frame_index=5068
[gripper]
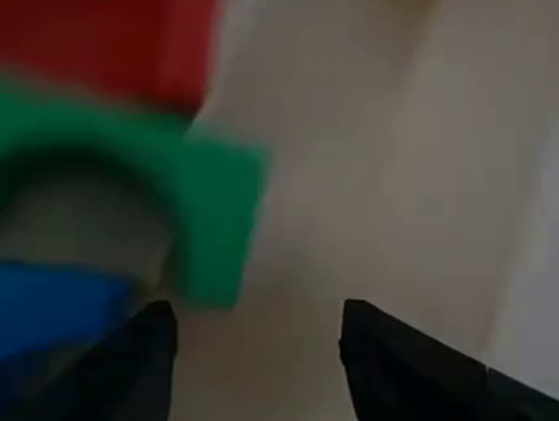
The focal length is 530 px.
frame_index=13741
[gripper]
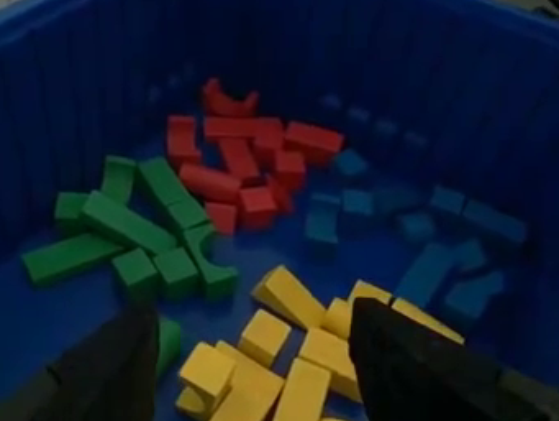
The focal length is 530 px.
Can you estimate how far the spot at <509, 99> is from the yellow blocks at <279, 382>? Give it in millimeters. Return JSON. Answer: {"answer_mm": 292}
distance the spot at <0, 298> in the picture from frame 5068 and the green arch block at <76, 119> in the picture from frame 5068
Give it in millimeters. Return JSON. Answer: {"answer_mm": 35}
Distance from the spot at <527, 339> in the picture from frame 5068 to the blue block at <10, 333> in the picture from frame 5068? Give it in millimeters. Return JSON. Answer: {"answer_mm": 138}
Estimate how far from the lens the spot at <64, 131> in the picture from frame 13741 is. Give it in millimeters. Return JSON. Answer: {"answer_mm": 429}
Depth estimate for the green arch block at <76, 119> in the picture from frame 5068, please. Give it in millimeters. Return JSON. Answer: {"answer_mm": 91}
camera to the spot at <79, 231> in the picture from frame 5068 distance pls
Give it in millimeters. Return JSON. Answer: {"answer_mm": 121}
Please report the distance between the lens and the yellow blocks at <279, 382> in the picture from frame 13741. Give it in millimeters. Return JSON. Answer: {"answer_mm": 384}
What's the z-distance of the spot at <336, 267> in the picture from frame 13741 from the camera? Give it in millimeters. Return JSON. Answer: {"answer_mm": 484}
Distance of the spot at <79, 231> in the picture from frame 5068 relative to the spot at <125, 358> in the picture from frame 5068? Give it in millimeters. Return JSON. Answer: {"answer_mm": 56}
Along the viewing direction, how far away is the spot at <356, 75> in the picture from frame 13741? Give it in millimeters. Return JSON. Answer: {"answer_mm": 502}
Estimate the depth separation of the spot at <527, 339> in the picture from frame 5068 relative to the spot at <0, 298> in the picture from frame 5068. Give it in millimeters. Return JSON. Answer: {"answer_mm": 70}
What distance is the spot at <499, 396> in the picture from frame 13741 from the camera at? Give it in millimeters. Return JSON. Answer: {"answer_mm": 69}
